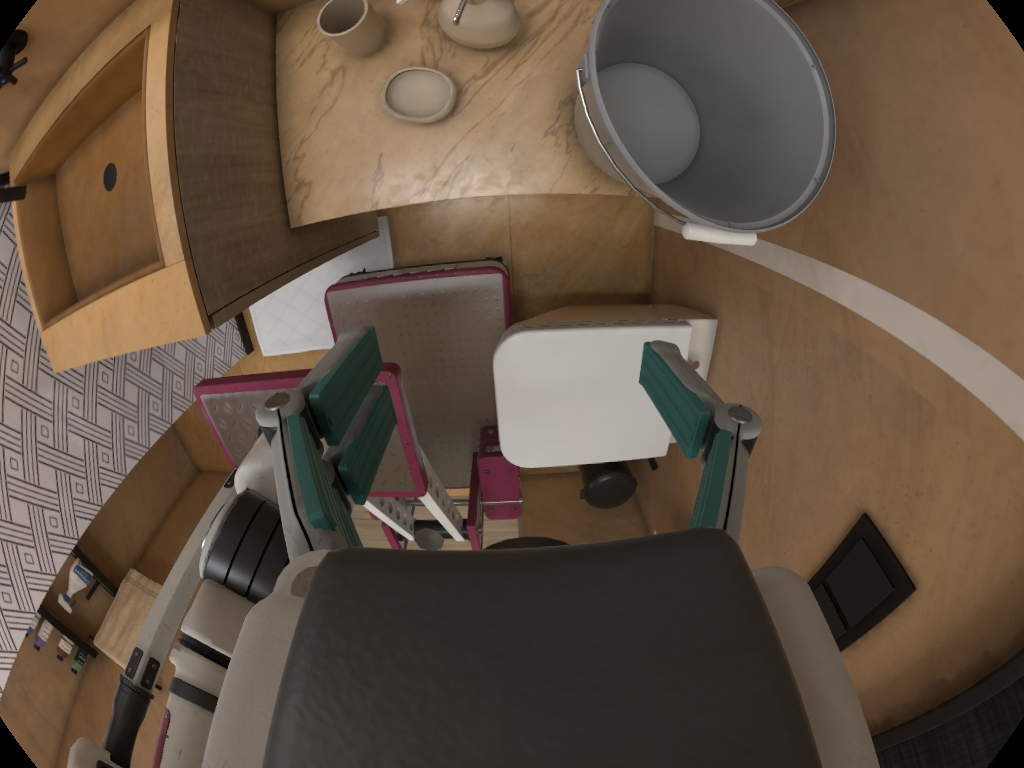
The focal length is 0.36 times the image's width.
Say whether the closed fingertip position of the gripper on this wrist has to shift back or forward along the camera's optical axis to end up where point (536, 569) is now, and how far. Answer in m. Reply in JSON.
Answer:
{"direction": "back", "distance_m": 0.112}

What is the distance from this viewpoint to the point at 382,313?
970 mm

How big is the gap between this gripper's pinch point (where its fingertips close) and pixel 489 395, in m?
0.98

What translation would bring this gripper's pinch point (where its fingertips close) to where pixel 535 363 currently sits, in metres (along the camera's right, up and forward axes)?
(0.048, 0.041, 0.637)

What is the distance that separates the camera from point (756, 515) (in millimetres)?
621

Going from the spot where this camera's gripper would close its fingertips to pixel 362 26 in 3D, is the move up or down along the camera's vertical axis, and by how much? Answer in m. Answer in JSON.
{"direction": "up", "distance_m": 0.452}

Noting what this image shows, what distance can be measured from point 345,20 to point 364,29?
81mm

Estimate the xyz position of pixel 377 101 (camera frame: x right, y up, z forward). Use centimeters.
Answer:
(-20.0, 42.0, 40.9)

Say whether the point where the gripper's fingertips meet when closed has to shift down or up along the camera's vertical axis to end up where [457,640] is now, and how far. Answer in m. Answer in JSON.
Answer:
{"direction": "down", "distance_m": 0.016}

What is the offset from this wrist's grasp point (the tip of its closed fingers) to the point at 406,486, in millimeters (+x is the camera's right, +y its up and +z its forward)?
(-151, -147, 363)

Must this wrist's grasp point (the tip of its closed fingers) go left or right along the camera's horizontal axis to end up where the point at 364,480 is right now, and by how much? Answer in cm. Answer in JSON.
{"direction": "left", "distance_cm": 5.0}

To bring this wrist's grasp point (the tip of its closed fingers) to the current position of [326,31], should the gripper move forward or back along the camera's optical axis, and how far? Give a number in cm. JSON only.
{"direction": "forward", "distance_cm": 14.6}

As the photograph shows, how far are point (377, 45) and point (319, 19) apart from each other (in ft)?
0.35

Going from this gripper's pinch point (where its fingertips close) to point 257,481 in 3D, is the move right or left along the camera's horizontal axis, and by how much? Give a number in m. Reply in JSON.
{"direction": "left", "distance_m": 0.266}

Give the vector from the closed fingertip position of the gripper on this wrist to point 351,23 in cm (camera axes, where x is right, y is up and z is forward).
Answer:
(-23.8, 53.1, 18.5)

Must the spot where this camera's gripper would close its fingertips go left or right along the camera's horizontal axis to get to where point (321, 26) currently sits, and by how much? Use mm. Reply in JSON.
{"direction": "left", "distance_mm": 246}

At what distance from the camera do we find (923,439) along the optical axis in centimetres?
23.9

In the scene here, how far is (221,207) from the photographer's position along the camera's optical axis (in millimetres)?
327

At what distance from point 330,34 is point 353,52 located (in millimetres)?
81

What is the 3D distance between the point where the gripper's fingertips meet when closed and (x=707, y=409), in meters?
0.07
